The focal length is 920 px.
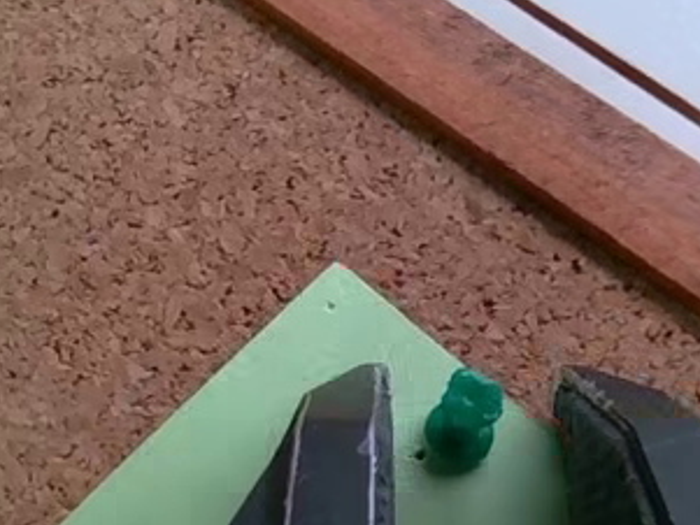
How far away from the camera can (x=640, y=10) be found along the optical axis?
144 mm

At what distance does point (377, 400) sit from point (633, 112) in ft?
0.226

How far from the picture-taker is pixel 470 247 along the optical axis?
0.118 m

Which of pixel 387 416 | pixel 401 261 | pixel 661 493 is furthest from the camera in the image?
pixel 401 261

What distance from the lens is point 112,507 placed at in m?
0.098

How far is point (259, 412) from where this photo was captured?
104 mm

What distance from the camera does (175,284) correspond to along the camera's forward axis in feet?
0.370

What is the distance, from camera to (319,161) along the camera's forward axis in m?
0.123

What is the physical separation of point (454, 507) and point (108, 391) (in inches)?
1.66

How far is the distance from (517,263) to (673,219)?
21 mm

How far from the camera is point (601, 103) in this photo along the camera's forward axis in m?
0.127

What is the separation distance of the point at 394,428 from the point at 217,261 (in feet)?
0.102

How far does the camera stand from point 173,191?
12.0cm

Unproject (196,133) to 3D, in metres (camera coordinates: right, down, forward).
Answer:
(-0.021, -0.017, 0.124)

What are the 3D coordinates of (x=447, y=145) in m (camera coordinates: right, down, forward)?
(0.013, -0.016, 0.125)

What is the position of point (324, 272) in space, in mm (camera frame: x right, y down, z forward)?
(-3, 1, 114)

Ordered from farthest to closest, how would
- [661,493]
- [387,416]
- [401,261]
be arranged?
1. [401,261]
2. [387,416]
3. [661,493]

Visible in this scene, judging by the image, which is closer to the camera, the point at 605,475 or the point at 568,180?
the point at 605,475

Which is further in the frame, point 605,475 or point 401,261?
point 401,261

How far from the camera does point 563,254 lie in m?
0.118

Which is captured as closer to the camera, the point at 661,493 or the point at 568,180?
the point at 661,493

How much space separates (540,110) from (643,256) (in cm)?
2.5

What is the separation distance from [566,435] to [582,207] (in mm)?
33
